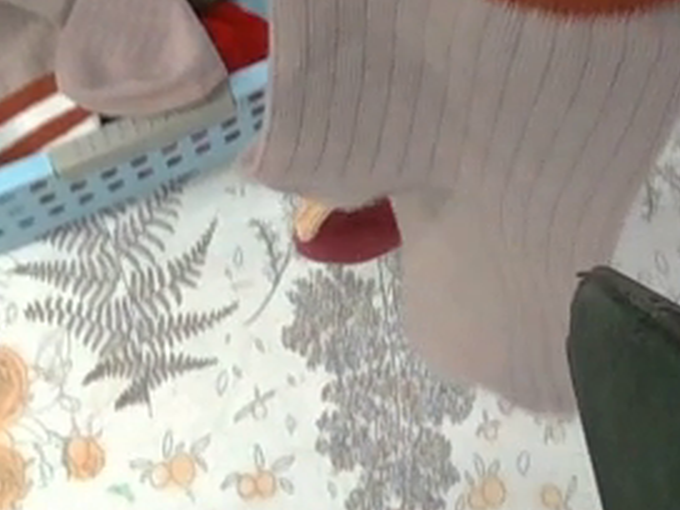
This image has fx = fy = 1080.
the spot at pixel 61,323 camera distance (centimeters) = 50
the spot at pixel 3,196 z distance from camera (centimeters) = 44
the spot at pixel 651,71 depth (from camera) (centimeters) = 18
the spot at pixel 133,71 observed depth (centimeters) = 45
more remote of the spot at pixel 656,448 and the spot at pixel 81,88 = spot at pixel 81,88
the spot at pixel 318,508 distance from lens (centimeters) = 47
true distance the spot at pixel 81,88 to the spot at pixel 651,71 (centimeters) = 31
